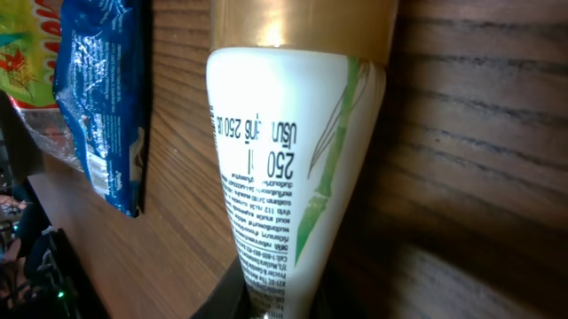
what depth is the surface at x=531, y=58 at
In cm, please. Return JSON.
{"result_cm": 6.8}
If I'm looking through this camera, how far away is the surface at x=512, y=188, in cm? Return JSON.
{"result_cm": 7.5}
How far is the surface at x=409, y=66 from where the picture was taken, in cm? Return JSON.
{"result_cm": 8.6}
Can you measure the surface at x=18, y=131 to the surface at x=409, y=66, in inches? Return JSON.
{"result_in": 24.5}
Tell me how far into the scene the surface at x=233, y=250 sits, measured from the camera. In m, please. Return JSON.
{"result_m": 0.167}
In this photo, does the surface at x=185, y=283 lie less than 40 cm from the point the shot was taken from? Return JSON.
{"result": true}
